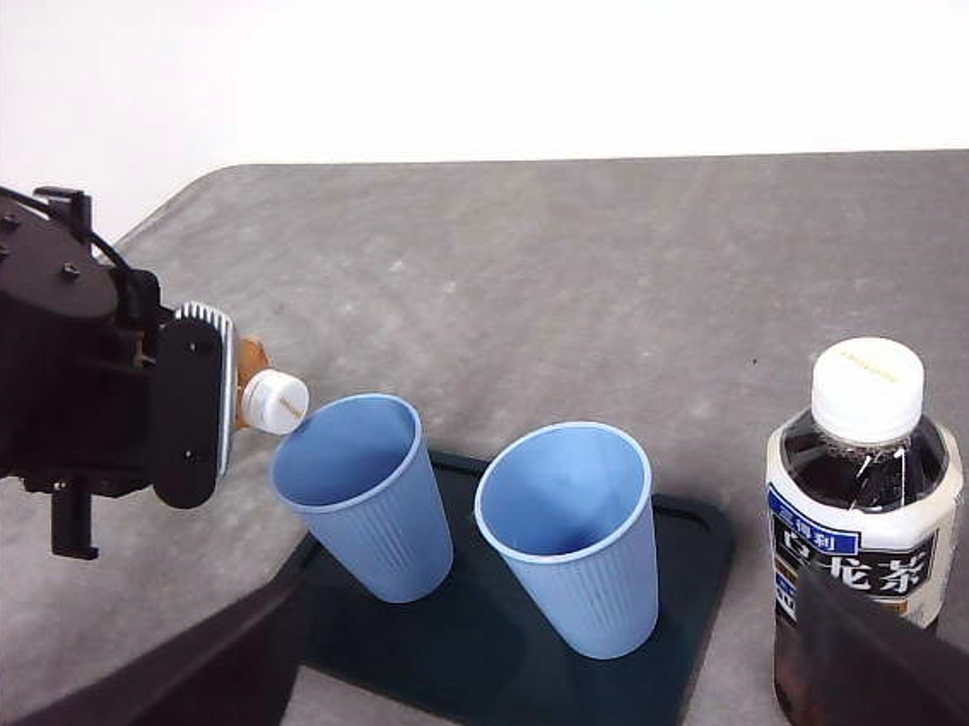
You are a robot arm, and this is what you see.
### What's the spacing between the jaw tips and the dark bottle?
Around 0.147 m

